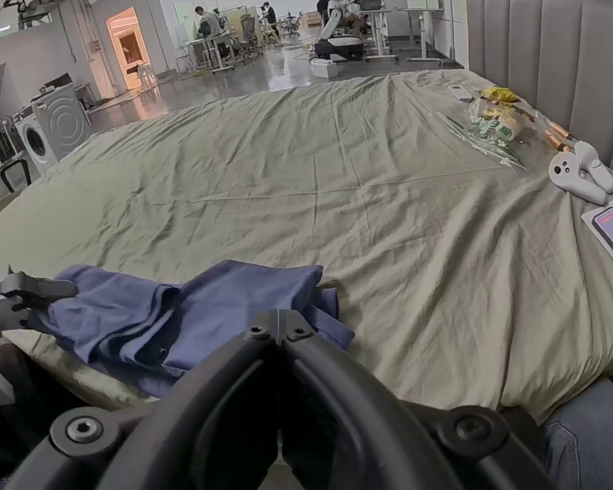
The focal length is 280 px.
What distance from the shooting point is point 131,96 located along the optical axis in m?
4.96

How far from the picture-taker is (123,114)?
385.5 cm

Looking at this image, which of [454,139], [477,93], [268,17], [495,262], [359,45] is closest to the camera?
[495,262]

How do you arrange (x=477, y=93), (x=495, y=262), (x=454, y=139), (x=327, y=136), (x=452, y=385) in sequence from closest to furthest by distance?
(x=452, y=385), (x=495, y=262), (x=454, y=139), (x=327, y=136), (x=477, y=93)

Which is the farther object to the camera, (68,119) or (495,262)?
(68,119)

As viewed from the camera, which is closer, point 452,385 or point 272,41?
point 452,385

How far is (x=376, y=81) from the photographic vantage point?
3.021 ft

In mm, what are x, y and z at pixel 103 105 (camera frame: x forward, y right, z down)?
(5070, -4983, -3240)

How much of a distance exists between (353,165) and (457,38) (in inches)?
129.36

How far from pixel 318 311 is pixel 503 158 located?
478 mm

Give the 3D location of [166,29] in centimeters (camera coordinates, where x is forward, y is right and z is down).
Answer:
(484.6, -339.0, -514.8)

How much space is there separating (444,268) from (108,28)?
8700 millimetres

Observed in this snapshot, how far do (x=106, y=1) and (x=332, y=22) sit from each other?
6382 mm

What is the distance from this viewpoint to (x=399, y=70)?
2782mm

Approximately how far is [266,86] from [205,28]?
3385 mm

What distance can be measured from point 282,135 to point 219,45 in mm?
5910

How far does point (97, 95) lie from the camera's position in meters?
5.25

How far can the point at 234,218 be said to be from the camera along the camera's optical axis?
46.7 centimetres

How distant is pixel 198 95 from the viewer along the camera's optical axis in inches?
140.37

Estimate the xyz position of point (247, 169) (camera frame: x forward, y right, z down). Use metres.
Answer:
(0.579, -0.127, -0.162)

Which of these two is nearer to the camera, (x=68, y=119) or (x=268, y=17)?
(x=68, y=119)

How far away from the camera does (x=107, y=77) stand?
17.467 ft

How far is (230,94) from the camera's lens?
10.621 ft
